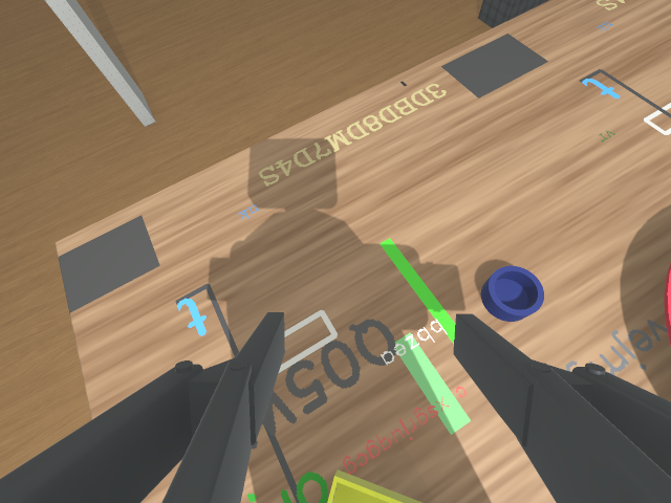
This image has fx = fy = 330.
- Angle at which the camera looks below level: 64 deg
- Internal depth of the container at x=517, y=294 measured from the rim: 1.3 cm
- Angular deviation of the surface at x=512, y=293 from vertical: 90 deg
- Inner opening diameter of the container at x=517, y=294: 2.5 cm
